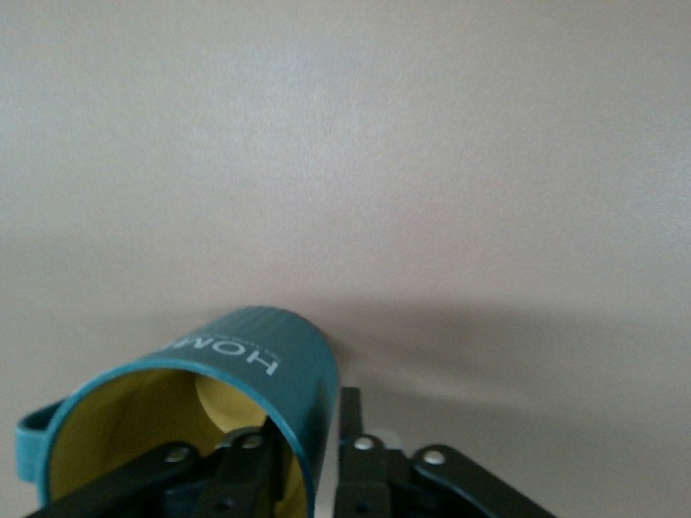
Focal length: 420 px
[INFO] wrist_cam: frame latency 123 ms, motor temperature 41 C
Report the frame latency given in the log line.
The frame latency is 123 ms.

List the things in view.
A mug, black gripper fingers and a plain pale surface.

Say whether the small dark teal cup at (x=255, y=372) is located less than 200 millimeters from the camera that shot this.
Yep

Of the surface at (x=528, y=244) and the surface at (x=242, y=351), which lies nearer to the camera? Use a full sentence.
In the depth comparison of the surface at (x=528, y=244) and the surface at (x=242, y=351), the closer one is the surface at (x=242, y=351).

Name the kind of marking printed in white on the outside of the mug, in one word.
Lettering

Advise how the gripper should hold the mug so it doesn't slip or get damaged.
Grip the mug's wall gently but firmly, with one finger inside and one outside.

